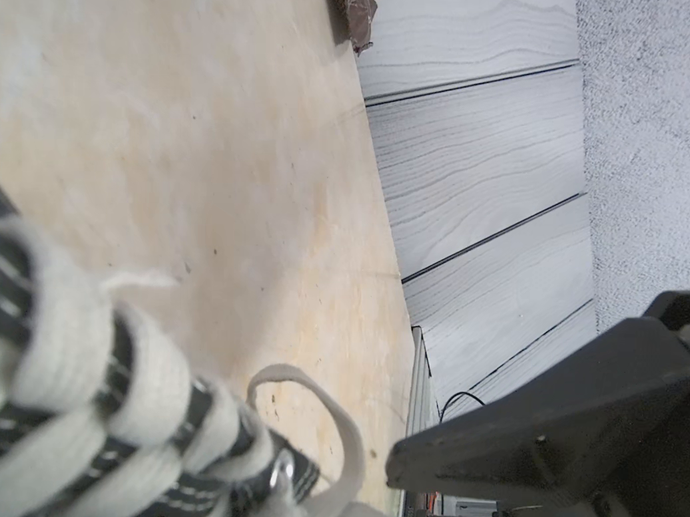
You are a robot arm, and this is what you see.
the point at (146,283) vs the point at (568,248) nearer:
the point at (146,283)
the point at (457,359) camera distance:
671 mm
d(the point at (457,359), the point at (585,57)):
359 mm
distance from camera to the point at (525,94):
553 mm
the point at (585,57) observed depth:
538 mm
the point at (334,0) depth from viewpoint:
431 mm
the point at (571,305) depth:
626 mm
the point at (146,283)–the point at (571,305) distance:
607 mm
